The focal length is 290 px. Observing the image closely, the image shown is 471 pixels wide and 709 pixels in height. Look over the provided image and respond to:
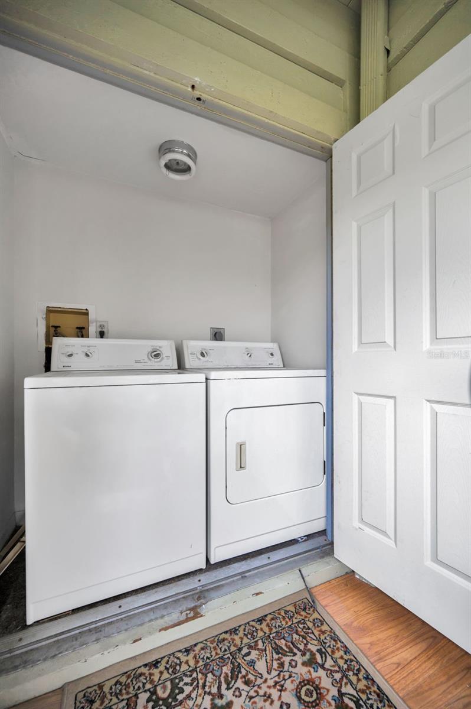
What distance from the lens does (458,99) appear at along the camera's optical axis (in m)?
0.94

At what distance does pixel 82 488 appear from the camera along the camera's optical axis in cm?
109

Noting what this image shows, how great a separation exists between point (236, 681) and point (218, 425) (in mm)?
824

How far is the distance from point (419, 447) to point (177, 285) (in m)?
1.74

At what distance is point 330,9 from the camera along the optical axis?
1.39m

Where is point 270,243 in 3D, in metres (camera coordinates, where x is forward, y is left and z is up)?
(2.44, -0.30, 0.93)

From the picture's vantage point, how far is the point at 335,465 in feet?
4.63

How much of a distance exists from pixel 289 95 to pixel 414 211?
79 centimetres

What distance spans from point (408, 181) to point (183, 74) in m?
0.95

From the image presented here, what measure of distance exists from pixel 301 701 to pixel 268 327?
2018 millimetres

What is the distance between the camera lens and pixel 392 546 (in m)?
1.13

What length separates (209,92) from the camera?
3.83 feet

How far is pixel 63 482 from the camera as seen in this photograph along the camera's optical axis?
106 cm

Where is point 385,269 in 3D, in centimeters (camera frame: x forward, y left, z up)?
(117, -61, 35)

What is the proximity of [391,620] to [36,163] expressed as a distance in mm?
2889

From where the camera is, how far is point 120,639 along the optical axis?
3.34 ft

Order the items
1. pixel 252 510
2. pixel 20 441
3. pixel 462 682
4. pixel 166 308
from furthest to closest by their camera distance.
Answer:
pixel 166 308
pixel 20 441
pixel 252 510
pixel 462 682

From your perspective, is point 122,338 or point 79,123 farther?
point 122,338

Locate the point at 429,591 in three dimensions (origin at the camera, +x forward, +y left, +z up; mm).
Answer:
(1003, -671, -821)

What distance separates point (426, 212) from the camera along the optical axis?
40.8 inches

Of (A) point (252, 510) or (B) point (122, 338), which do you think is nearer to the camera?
(A) point (252, 510)

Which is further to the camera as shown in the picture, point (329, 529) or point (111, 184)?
point (111, 184)

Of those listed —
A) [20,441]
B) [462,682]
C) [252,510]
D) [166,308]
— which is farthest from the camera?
[166,308]
